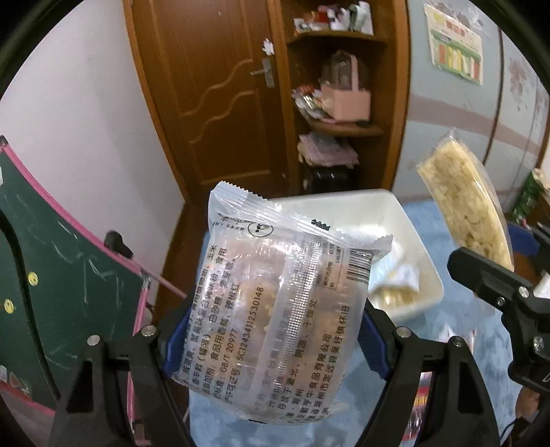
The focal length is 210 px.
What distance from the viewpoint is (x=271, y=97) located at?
1108 millimetres

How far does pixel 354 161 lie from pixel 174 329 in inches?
45.90

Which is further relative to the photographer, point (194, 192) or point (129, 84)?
point (194, 192)

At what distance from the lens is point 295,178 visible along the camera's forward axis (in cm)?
154.5

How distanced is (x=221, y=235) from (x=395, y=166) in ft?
3.173

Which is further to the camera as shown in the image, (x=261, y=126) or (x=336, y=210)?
(x=261, y=126)

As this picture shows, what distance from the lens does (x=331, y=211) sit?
412mm

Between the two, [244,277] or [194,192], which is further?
[194,192]

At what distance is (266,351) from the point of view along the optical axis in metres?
0.070

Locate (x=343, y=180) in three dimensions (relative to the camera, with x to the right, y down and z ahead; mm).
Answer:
(382, -287, 1083)

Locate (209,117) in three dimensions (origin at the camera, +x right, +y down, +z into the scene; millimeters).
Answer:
(-408, -744, 1164)

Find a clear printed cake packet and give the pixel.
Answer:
(275,296)

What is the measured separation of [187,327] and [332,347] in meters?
0.059

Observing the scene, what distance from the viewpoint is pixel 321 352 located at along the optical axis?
7.1 centimetres

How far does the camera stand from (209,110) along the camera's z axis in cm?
113.4

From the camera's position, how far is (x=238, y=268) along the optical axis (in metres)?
0.083

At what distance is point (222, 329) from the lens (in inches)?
2.89

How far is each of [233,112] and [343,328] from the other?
1380mm
